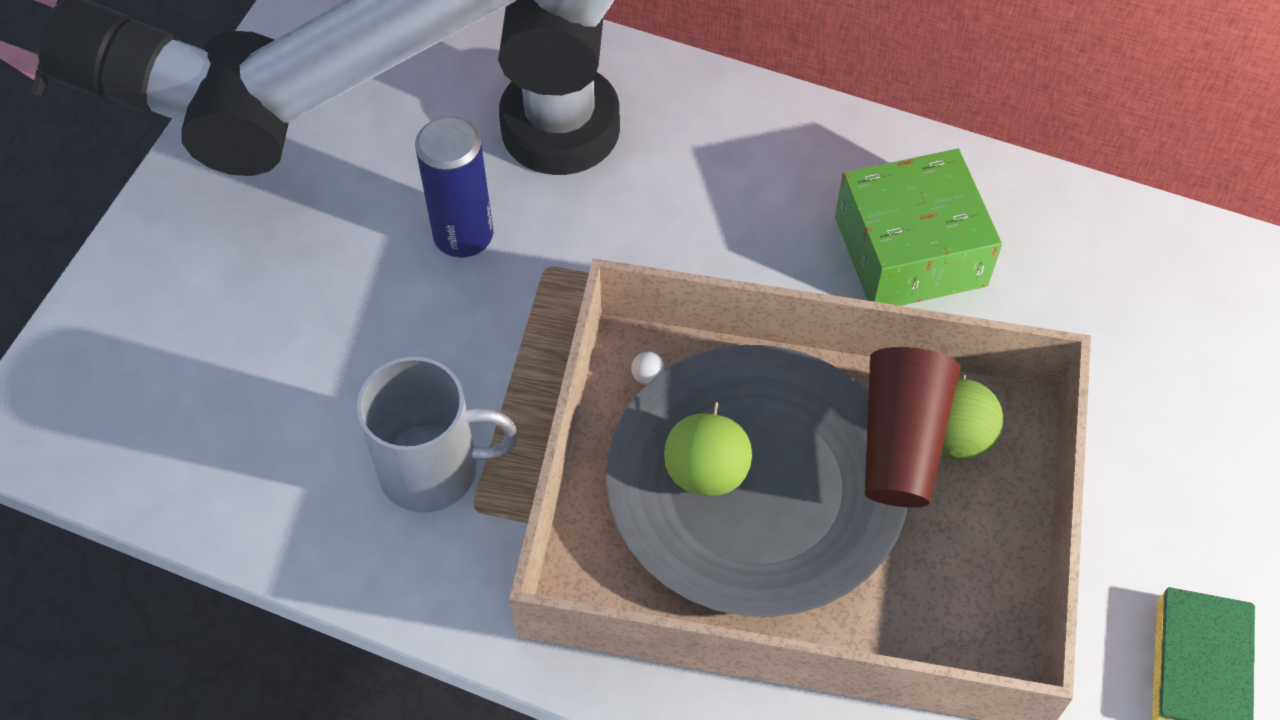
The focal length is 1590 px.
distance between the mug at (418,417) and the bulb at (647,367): 19 centimetres
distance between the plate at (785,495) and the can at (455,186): 36 centimetres
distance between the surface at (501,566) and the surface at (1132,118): 78 centimetres
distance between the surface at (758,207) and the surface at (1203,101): 45 centimetres
